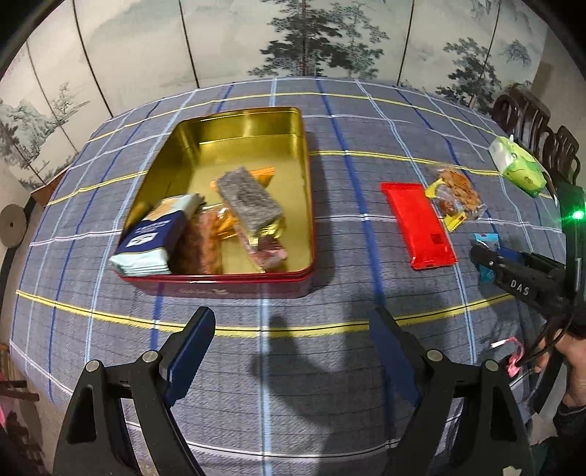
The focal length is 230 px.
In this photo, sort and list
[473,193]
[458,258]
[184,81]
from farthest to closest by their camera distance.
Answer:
[184,81] → [473,193] → [458,258]

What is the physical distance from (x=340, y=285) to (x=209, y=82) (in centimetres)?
108.0

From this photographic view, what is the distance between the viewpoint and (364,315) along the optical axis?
17.7 cm

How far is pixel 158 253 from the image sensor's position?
140mm

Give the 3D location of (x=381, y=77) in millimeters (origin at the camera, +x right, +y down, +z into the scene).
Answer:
(432, -825, 792)

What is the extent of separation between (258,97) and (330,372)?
0.473 m

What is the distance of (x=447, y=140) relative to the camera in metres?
0.301

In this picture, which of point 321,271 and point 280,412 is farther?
point 321,271

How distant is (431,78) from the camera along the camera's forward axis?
73.7cm

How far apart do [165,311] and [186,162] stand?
209 millimetres

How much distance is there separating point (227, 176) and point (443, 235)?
0.218 meters

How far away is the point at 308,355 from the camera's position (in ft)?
0.536

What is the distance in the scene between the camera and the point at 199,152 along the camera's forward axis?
29.0cm

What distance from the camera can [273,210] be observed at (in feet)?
0.488

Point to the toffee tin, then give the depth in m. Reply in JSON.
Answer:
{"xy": [219, 286], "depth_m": 0.158}

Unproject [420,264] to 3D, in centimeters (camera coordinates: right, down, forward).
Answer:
(12.2, 1.5, 19.1)

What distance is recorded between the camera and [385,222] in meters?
0.224

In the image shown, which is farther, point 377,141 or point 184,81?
point 184,81
